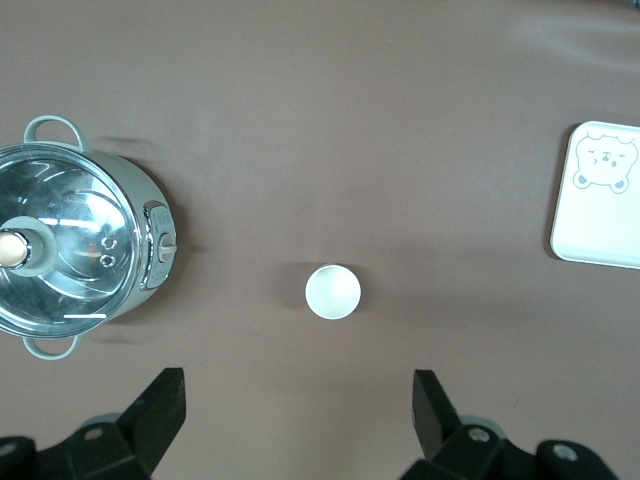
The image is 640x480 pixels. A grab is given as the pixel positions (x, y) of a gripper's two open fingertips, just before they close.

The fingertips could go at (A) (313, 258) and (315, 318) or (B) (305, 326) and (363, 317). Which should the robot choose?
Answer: A

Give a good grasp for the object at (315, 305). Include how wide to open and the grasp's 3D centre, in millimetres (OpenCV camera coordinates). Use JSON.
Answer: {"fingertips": [[302, 295], [361, 281]], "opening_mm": 90, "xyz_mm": [13, 65, 573]}

